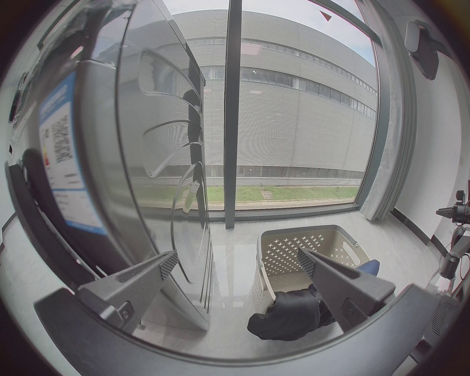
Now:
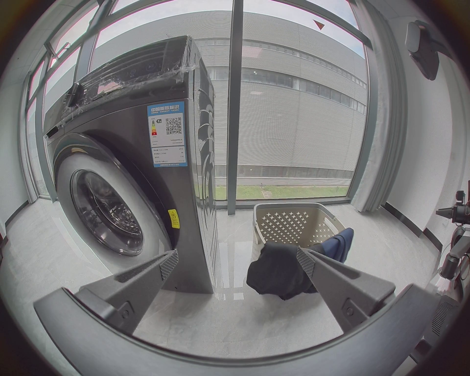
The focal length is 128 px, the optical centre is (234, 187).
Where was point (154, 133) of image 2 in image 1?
[46, 160]
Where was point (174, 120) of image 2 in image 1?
[59, 125]
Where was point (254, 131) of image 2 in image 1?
[253, 130]
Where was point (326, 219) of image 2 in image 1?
[346, 244]
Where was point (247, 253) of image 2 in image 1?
[249, 279]
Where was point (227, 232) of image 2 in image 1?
[224, 251]
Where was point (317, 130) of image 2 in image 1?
[327, 130]
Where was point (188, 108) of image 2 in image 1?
[82, 83]
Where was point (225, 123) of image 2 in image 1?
[222, 123]
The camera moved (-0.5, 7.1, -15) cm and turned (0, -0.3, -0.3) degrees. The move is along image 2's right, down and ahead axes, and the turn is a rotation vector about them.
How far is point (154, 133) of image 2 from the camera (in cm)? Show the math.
Same point in image 1: (46, 160)
Lens distortion: too large to triangulate
Depth ≈ 18.3 cm
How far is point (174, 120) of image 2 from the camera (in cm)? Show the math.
Same point in image 1: (59, 125)
Lens distortion: too large to triangulate
Depth ≈ 17.8 cm
